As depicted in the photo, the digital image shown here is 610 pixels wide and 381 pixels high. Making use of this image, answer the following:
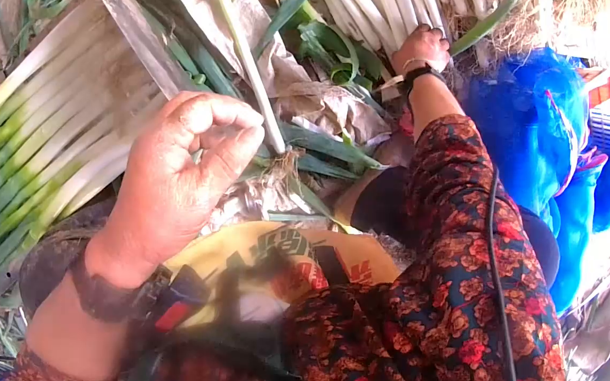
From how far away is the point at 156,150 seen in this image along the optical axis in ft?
0.586

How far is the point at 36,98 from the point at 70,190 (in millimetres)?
168

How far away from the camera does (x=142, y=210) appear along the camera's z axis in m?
0.172

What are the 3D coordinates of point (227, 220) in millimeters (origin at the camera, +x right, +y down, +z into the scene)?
(-171, 69, 714)

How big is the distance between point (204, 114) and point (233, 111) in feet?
0.072

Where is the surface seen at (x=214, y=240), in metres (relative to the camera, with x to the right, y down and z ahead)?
(-0.113, 0.066, 0.403)

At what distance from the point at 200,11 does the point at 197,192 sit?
0.486 m

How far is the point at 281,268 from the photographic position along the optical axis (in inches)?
18.99

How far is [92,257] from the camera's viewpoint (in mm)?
179

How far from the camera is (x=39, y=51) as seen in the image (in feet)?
1.130

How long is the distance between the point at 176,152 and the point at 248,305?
0.853ft

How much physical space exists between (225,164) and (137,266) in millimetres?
87

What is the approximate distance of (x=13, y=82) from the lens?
349mm

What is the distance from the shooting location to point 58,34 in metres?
0.347

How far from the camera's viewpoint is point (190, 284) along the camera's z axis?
223 millimetres

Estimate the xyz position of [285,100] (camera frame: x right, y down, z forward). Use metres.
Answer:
(-0.035, -0.169, 0.601)

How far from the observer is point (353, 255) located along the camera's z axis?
19.31 inches
